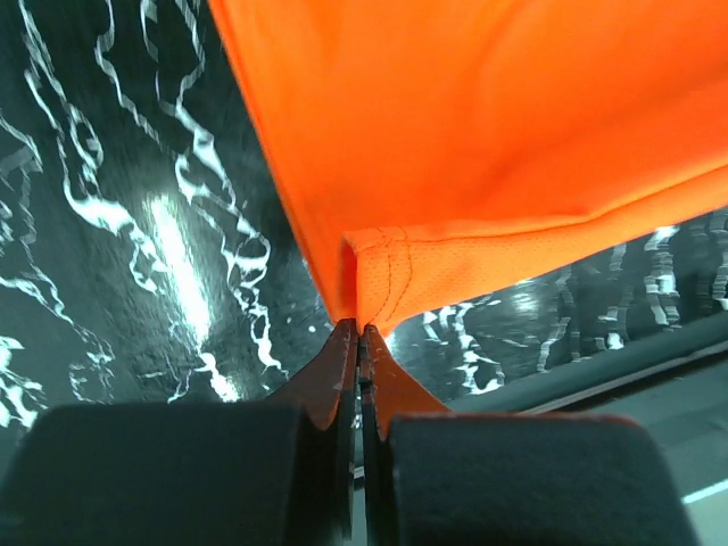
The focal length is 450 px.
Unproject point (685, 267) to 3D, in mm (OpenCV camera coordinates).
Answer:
(235, -7, 322)

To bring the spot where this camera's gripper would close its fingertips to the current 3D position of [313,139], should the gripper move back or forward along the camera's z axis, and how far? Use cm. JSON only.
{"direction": "forward", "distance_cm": 8.6}

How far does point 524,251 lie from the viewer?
0.221 metres

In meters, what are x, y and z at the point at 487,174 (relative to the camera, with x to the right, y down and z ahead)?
(0.068, -0.058, 0.248)

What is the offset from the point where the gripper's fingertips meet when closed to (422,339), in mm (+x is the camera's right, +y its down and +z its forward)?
(39, 21, 140)

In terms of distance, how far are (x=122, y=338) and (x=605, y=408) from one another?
34.0 cm

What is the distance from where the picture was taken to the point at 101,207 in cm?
22.8

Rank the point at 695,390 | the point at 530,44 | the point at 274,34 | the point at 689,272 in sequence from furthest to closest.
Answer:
the point at 695,390, the point at 689,272, the point at 530,44, the point at 274,34

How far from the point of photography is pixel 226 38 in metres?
0.216

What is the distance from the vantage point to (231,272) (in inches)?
9.90

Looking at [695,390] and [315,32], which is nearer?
[315,32]

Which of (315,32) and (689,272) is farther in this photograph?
(689,272)

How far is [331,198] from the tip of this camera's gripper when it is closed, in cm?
11.4

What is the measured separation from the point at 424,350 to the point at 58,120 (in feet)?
0.786

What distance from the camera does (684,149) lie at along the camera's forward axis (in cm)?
24.8

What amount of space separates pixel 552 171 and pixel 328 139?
12.5cm

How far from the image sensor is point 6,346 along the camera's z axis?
235mm

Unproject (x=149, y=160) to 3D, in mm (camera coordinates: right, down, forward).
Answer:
(-112, -60, 228)

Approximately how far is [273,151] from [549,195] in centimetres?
15.2

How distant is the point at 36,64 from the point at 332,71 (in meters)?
0.140

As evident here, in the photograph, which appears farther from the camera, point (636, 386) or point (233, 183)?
point (636, 386)

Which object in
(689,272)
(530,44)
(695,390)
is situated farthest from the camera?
(695,390)

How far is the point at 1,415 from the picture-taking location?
9.59 inches

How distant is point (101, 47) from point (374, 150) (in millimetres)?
141

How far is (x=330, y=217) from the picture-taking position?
244 millimetres

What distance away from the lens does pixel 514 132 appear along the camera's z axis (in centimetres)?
24.6

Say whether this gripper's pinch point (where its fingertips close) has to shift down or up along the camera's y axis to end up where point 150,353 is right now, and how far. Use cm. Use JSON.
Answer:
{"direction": "down", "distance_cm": 2.4}
